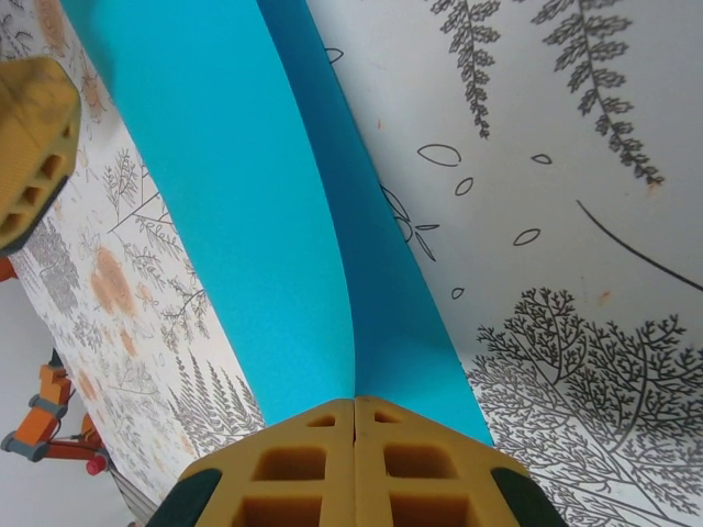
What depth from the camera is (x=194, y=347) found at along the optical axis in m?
0.216

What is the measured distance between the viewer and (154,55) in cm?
12.9

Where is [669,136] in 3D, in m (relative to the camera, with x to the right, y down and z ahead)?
(0.046, -0.018, 0.062)

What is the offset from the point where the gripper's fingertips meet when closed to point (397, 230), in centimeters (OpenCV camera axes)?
(1.0, -4.2, 0.6)

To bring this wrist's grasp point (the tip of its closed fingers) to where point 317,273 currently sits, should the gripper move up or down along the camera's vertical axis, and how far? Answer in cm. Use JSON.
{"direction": "up", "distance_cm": 3.1}

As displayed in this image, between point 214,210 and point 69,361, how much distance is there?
1.586 ft

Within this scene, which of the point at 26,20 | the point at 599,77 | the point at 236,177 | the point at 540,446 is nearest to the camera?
the point at 599,77

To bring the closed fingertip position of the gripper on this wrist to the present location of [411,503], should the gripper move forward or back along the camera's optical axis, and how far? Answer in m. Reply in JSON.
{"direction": "back", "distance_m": 0.034}

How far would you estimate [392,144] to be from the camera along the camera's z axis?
0.307 ft

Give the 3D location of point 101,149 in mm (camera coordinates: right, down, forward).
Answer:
(-118, -53, 203)

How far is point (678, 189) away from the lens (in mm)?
63

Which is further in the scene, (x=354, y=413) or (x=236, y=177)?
(x=236, y=177)

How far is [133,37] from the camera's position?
0.135 metres

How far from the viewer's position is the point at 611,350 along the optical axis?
79 mm

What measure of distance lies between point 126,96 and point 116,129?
0.117 feet

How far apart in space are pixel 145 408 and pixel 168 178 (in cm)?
25.3

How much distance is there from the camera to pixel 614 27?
0.201 feet

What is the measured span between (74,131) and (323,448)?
13.2 cm

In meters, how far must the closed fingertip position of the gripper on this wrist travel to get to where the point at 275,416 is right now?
0.084

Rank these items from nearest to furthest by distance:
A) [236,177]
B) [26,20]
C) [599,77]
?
[599,77]
[236,177]
[26,20]

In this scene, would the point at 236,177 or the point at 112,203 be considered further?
the point at 112,203

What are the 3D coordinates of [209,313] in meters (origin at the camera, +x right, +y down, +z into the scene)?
(-0.063, 0.022, 0.189)

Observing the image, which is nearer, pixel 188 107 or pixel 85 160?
pixel 188 107

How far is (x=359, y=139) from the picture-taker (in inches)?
3.82

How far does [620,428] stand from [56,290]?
454mm

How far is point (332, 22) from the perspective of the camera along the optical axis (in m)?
0.092

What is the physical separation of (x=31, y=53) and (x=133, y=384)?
23.1 centimetres
